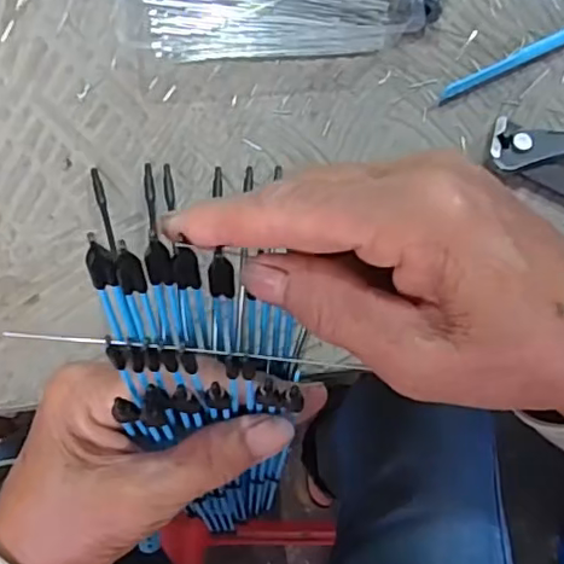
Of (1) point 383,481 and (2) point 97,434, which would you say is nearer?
(2) point 97,434

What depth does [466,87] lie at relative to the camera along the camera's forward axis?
14.30 inches

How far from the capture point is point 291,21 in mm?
373

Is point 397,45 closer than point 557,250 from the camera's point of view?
No

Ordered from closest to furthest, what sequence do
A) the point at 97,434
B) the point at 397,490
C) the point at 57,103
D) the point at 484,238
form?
the point at 484,238 → the point at 97,434 → the point at 57,103 → the point at 397,490

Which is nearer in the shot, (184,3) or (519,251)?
(519,251)

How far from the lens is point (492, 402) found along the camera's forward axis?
184mm

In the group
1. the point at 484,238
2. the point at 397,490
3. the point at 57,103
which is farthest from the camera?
the point at 397,490

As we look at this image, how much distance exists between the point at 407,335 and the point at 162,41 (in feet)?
0.806

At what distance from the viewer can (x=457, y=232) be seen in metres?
0.172

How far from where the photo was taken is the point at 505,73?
368mm

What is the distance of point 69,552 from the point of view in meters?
0.231

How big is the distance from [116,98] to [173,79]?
0.030 metres

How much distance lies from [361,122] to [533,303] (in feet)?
0.683

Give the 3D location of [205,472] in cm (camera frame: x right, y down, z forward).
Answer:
(-2.6, 6.6, 23.3)

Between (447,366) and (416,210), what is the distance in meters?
0.042

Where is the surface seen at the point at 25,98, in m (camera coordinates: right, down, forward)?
(-0.127, -0.090, 0.357)

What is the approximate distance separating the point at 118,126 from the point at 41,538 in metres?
0.205

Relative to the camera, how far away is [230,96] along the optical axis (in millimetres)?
361

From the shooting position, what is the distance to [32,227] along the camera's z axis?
34.1cm

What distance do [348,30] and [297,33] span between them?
0.026m

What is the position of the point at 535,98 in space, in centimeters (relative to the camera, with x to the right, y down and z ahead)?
(13.3, -9.5, 36.7)

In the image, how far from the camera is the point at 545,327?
0.175 meters
